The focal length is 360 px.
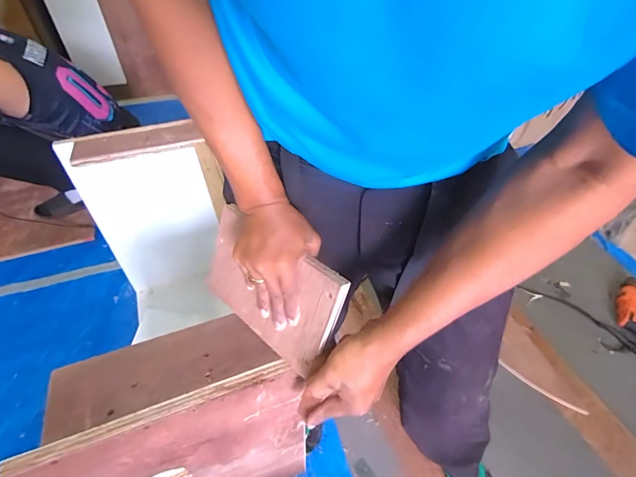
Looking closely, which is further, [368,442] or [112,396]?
[368,442]

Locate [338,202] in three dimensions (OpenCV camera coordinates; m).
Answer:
(0.025, -0.045, 0.445)

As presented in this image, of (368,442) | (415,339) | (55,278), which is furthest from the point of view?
(55,278)

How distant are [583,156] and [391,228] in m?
0.21

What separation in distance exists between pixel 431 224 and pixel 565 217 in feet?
0.51

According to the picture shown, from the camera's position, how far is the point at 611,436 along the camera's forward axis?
3.158 feet

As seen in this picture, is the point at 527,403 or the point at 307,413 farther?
the point at 527,403

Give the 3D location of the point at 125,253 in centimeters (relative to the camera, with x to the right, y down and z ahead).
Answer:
(-58.6, 4.6, 107.0)

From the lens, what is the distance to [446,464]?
860mm

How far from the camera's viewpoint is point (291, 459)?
777 millimetres

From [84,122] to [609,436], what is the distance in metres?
1.90

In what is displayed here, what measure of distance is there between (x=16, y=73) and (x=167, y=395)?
1.29 metres

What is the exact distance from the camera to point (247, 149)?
381mm

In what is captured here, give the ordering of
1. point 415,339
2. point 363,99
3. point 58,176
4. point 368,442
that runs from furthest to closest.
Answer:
point 58,176 → point 368,442 → point 415,339 → point 363,99

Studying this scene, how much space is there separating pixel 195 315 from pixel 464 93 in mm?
1187

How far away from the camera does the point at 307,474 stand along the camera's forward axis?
2.972 feet

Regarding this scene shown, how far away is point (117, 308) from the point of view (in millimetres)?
1202

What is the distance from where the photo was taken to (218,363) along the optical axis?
1.573 ft

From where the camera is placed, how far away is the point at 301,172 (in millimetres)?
401

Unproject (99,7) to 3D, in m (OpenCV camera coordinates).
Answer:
(-1.183, -1.252, 1.895)

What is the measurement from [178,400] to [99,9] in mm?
2295

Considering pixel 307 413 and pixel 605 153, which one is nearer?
pixel 605 153

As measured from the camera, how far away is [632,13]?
0.14 m
